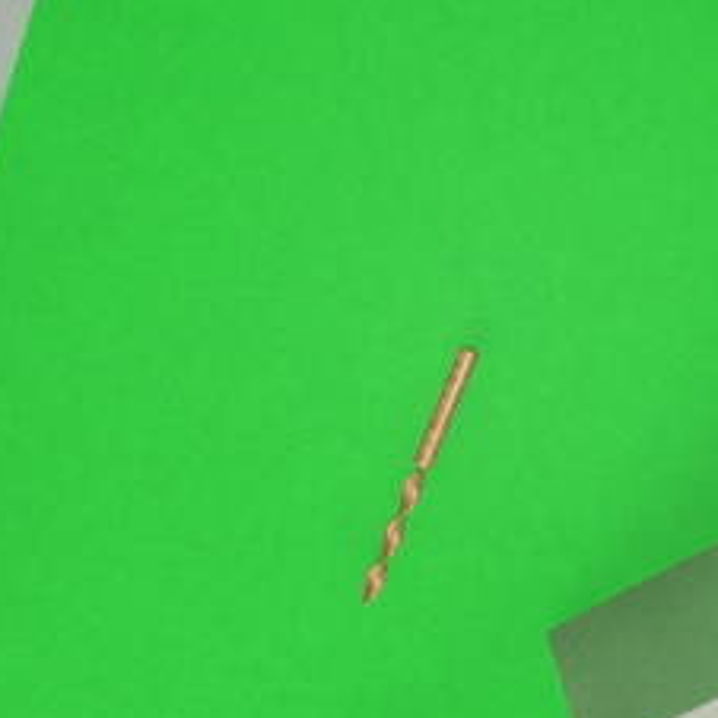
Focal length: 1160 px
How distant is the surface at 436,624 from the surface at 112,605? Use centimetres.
6.0 cm.
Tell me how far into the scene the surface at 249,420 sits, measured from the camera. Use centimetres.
20.4 cm.
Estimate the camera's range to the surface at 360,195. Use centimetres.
19.7 cm.
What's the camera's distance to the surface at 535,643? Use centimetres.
20.9 cm.
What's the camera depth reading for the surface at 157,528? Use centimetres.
20.8 cm.
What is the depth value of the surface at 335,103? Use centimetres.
19.4 cm.
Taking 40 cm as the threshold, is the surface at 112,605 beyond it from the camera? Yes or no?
No.
